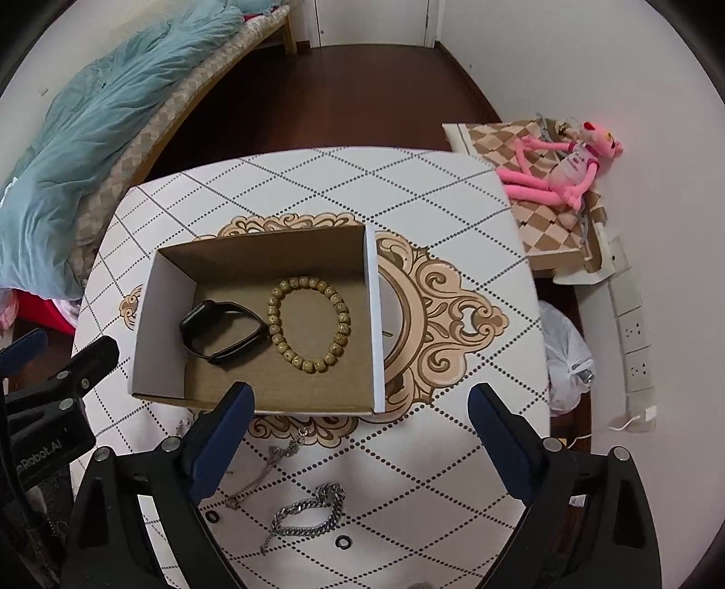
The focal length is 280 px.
Going by depth from the camera, is the surface at (x=219, y=128) the nearer one relative to the surface at (x=561, y=268)?
A. No
B. Yes
Answer: A.
how far apart the surface at (x=544, y=198) and the surface at (x=219, y=128)
A. 54.1 inches
B. 25.6 inches
C. 114.1 inches
Answer: A.
If you stretched a string from the surface at (x=207, y=461) straight to the surface at (x=561, y=268), how long would it be?
A. 16.1 inches
B. 26.9 inches
Answer: B.
Which is closest to the camera between the surface at (x=277, y=466) and the surface at (x=544, y=198)?
A. the surface at (x=544, y=198)
B. the surface at (x=277, y=466)
Answer: B.
what's the real distance the surface at (x=570, y=148) to the surface at (x=277, y=466)
A. 309.7 inches
B. 68.9 inches
C. 32.5 inches
D. 146.1 inches
Answer: C.
